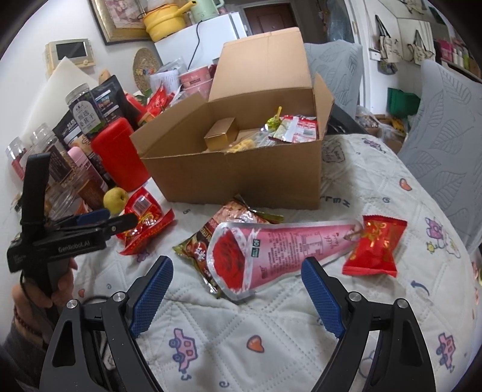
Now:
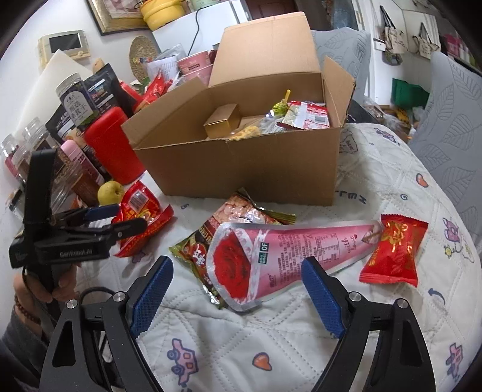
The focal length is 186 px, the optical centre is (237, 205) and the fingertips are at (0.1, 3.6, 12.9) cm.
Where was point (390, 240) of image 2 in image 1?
[369, 236]
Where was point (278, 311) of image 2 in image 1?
[270, 300]
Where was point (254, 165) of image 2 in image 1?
[248, 174]
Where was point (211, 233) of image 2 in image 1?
[211, 232]
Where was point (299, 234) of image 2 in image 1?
[286, 232]
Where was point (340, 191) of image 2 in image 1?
[326, 197]
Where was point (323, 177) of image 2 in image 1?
[308, 185]
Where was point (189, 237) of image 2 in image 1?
[191, 237]
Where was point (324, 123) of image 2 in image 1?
[311, 136]
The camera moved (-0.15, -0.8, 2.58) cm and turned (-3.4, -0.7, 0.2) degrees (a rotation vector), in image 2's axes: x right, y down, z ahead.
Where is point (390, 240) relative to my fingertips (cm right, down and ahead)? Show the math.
Same point in image 1: (369, 236)
Lens distortion: too large to triangulate
Depth ~ 10.8 cm
Right of the camera ~ 12.1 cm
Down from the camera ~ 2.7 cm
Offset = (right, down, depth) - fingertips = (12.1, 2.7, 10.8) - (0.1, 3.6, 12.9) = (12.0, -0.9, -2.1) cm
Would the fingertips close on that exact spot? no
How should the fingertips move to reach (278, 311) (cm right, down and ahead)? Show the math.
Same point in image 1: (270, 300)
Lens distortion: too large to triangulate
Depth ~ 12.7 cm
Right of the camera ~ 3.3 cm
Down from the camera ~ 8.3 cm
Offset = (right, down, depth) - fingertips = (3.3, 8.3, 12.7) - (0.1, 3.6, 12.9) = (3.2, 4.7, -0.2) cm
Would the fingertips close on that exact spot? no
